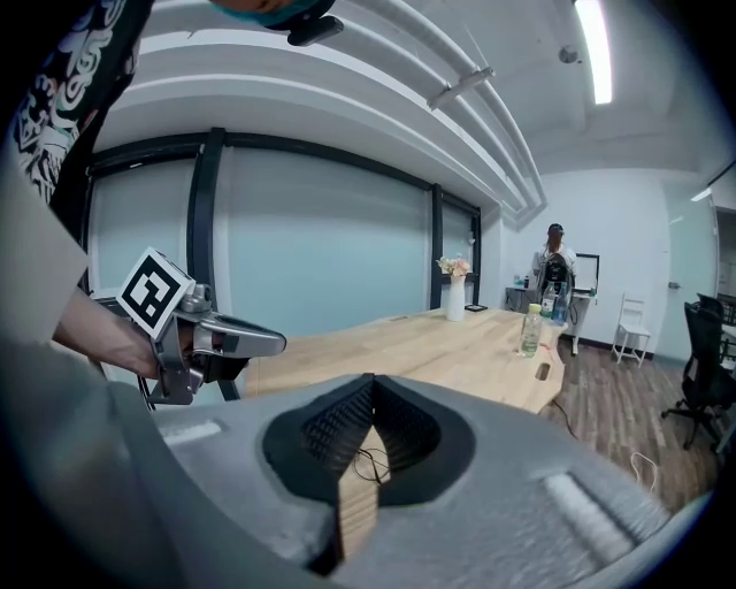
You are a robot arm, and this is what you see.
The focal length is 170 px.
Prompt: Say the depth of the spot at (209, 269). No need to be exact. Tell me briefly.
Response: From the lens, the spot at (209, 269) is about 0.72 meters away.

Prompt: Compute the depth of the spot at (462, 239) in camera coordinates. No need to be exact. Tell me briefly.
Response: The spot at (462, 239) is at a depth of 2.12 meters.

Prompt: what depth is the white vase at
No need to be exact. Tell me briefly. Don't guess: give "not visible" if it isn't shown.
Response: The range from the camera to the white vase is 0.88 meters.

